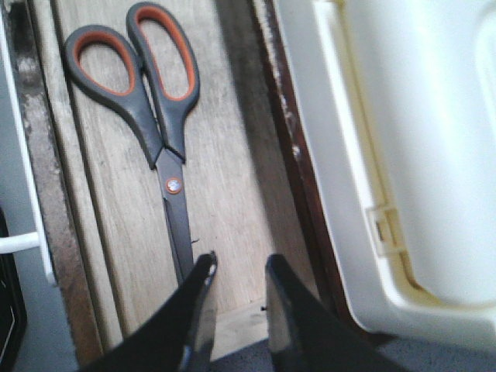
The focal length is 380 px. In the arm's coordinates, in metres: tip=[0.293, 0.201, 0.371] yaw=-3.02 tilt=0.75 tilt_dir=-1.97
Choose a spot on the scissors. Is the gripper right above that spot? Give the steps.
Scissors: pixel (163, 146)
Spot straight below the gripper: (253, 280)
Error right in the picture: about -0.004 m
Error up in the picture: about 0.086 m
Picture right, in the arm's axes = (cos(yaw), sin(yaw)) = (cos(-3.02), sin(-3.02)) = (-0.993, -0.121)
Picture up, in the arm's axes = (-sin(yaw), cos(yaw)) = (0.121, -0.993)
Move = error right * picture right + error up * picture up = -0.004 * (-0.993, -0.121) + 0.086 * (0.121, -0.993) = (0.014, -0.085) m
Goal = tip + move = (0.293, 0.201) + (0.014, -0.085) = (0.307, 0.116) m
Distance to move = sqrt(0.014^2 + (-0.085)^2) = 0.086 m
Lined up (within 0.02 m)? 0.086 >= 0.02, so no
